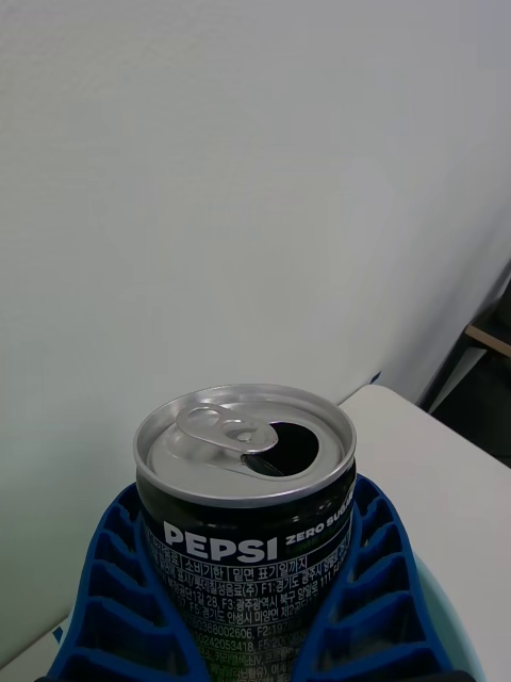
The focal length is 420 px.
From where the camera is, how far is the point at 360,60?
25.4cm

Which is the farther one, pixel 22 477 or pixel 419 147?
pixel 419 147

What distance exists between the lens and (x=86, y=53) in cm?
15.1

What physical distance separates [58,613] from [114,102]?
395 millimetres

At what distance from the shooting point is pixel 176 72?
0.178m

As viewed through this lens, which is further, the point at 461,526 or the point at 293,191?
the point at 461,526

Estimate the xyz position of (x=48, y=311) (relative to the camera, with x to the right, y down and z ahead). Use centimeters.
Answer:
(-9.7, -1.5, 19.6)

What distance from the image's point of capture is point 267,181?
255 mm

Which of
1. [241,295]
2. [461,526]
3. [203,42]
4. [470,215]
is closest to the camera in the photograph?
[203,42]

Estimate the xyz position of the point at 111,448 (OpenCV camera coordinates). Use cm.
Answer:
(-9.8, 7.2, 28.7)

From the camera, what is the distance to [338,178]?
30.7 cm

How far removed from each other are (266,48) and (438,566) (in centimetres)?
48.7

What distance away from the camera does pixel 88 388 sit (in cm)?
24.1

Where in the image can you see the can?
(246, 501)

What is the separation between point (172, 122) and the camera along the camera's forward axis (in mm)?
189

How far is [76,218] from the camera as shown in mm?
182

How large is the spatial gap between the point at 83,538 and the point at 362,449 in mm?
360

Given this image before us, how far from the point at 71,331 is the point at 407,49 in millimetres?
285
